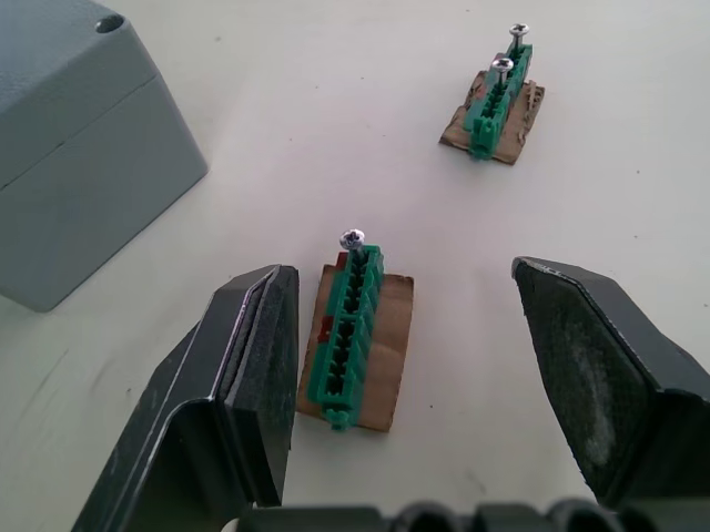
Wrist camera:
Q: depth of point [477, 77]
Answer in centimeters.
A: 15.4
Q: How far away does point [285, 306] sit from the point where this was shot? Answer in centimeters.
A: 9.4
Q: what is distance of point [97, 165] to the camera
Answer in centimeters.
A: 11.7
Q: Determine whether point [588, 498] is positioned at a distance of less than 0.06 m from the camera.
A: no
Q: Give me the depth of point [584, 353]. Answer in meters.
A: 0.073
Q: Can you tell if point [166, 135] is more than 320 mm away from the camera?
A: no
